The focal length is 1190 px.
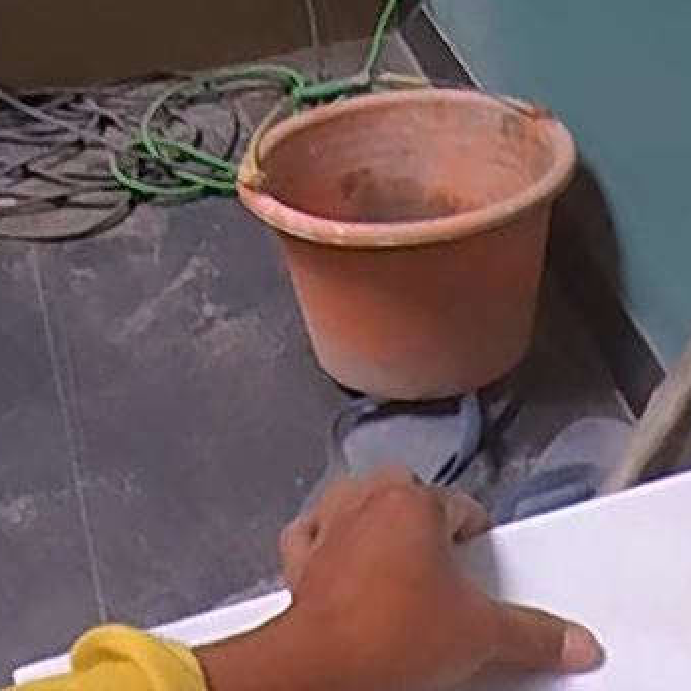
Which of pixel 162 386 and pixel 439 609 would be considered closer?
pixel 439 609

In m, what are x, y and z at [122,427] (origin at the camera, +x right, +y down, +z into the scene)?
(-0.195, 0.071, 1.057)

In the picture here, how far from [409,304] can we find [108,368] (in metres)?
0.319

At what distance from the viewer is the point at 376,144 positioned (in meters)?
1.102

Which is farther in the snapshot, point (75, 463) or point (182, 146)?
point (182, 146)

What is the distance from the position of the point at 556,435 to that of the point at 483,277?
16.8 cm

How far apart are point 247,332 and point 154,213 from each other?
214mm

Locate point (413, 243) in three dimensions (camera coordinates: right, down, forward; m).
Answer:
(0.051, -0.077, 0.893)

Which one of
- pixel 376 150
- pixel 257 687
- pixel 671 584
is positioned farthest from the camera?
pixel 376 150

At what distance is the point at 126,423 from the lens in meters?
1.061

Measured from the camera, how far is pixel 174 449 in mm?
1028

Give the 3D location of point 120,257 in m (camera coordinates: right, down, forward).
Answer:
(-0.228, -0.089, 1.212)

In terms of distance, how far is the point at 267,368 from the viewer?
3.608 feet

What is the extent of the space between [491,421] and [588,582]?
1.558 ft

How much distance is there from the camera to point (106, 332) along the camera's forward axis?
113.6 cm

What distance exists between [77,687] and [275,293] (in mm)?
777

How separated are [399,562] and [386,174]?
0.694 meters

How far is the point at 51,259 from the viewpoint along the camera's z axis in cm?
120.6

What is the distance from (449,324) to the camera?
3.128 feet

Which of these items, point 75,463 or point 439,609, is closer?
point 439,609

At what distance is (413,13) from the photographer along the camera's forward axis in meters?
1.405

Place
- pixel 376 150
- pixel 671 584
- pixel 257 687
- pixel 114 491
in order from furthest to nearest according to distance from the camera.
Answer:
pixel 376 150 → pixel 114 491 → pixel 671 584 → pixel 257 687

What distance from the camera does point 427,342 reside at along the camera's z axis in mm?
967
